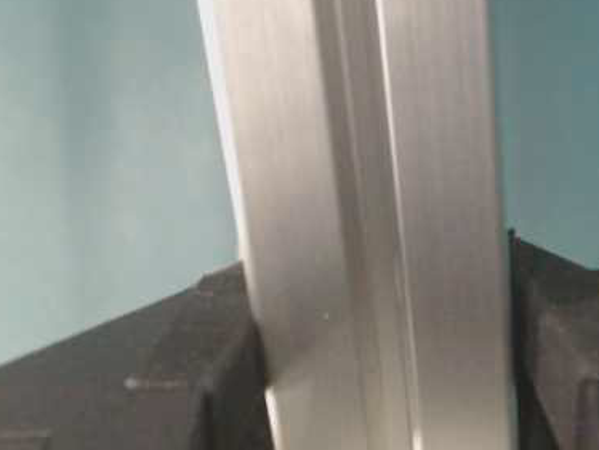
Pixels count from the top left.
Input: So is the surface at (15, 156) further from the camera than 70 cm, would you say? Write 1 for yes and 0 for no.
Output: 0
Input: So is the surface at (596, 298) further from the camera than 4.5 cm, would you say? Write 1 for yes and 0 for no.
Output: 1
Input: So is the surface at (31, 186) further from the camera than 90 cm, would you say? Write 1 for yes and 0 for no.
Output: 0
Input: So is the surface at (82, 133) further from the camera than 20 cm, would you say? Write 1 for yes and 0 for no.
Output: 1
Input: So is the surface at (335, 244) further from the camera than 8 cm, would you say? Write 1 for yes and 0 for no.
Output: 1
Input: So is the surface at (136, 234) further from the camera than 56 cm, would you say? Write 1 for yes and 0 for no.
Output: 0
